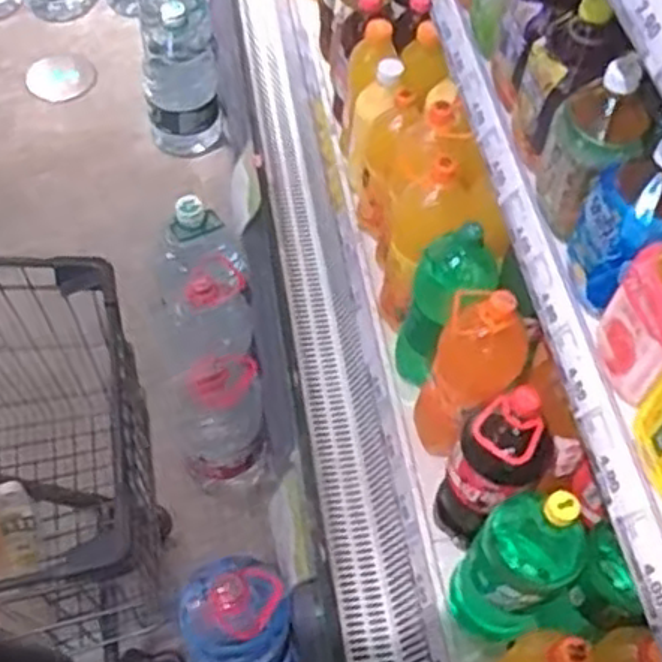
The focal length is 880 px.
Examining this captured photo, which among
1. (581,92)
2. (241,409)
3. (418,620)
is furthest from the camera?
(241,409)

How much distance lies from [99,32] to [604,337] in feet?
5.976

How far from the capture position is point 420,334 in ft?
3.937

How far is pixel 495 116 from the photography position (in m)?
1.027

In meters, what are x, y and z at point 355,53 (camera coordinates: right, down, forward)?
(0.037, -0.432, 1.352)

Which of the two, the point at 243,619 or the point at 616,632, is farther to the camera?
the point at 243,619

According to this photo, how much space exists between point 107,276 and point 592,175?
50.5 cm

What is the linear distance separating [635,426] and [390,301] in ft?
1.759

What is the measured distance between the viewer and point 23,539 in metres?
1.030

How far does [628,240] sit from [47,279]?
597mm

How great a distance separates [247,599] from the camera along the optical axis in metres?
1.157

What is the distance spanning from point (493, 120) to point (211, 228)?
0.619 meters

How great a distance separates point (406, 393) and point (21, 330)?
53.4 centimetres

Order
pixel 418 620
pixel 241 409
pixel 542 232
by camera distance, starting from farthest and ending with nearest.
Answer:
1. pixel 241 409
2. pixel 418 620
3. pixel 542 232

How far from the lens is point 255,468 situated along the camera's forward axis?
1563 millimetres

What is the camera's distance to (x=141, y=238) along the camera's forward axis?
6.091 ft

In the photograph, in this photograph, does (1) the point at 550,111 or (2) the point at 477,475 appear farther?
(2) the point at 477,475

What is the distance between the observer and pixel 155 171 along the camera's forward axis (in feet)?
6.436

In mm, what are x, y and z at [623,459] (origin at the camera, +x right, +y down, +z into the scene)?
(263, 115, 807)

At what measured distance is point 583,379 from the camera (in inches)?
33.86

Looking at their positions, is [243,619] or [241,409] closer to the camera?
[243,619]

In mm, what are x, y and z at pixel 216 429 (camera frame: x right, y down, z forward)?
(-201, 171, 1525)

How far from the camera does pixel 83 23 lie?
7.392 feet
